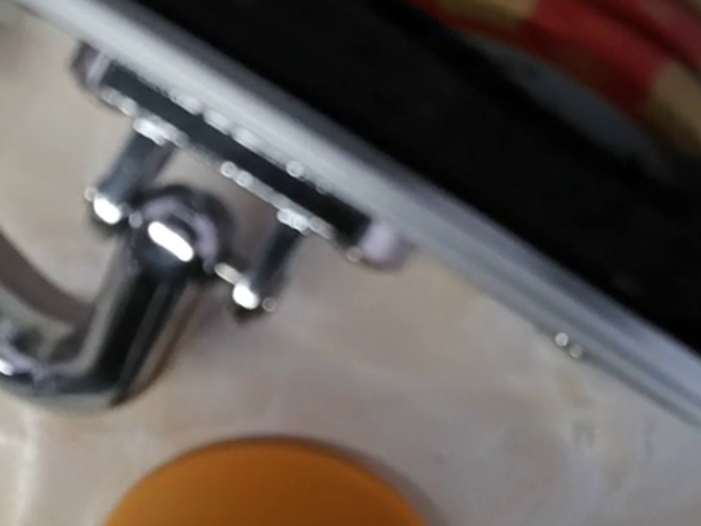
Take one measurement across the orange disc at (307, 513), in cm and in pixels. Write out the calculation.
Actual size: about 3.8 cm
Edges: (113, 513), (414, 513)
Size in pixels = 414 - 113 = 301 px
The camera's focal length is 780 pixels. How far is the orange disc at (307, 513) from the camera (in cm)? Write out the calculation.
Distance from the camera = focal length * actual size / size in pixels = 780 * 3.8 / 301 = 9.8 cm
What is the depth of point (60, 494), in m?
0.098
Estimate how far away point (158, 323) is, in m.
0.074
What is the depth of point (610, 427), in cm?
9.5
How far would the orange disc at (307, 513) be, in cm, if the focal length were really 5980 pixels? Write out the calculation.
Distance from the camera = focal length * actual size / size in pixels = 5980 * 3.8 / 301 = 75.5 cm
